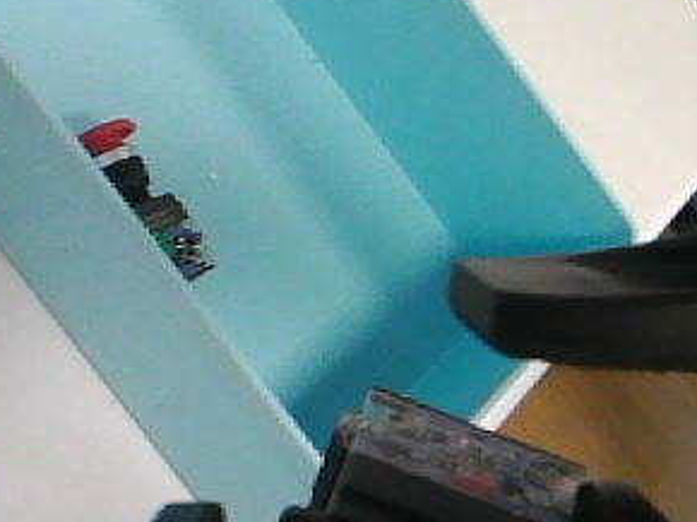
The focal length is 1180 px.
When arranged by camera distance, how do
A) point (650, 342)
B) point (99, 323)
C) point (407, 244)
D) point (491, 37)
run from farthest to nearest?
point (407, 244)
point (491, 37)
point (99, 323)
point (650, 342)

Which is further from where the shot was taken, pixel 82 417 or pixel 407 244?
pixel 407 244

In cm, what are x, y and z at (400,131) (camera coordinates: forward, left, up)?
(63.8, -2.8, 7.1)

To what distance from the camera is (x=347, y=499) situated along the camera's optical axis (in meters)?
0.131

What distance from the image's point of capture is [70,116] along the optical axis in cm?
55.1

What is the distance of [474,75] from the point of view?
1.957 feet

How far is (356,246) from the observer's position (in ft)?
2.009

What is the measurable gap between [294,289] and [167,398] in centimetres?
11.7

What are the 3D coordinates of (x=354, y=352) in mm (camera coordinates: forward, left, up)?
(588, -3, -45)

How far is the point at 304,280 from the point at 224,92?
0.104m

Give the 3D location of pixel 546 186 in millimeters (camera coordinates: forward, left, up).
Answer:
(600, -102, 38)

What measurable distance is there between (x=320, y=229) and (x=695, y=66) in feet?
1.300

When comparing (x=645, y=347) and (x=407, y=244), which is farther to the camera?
(x=407, y=244)

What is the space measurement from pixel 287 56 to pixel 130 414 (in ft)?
0.725

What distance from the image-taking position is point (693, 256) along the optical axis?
6.15 inches

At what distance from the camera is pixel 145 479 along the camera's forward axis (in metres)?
0.511

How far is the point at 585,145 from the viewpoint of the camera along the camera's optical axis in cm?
75.9

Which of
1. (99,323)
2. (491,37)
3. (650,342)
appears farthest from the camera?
(491,37)

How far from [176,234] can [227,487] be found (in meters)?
0.117

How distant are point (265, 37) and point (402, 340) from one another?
0.580ft

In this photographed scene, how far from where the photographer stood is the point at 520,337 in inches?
5.18

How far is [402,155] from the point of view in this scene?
0.645 meters
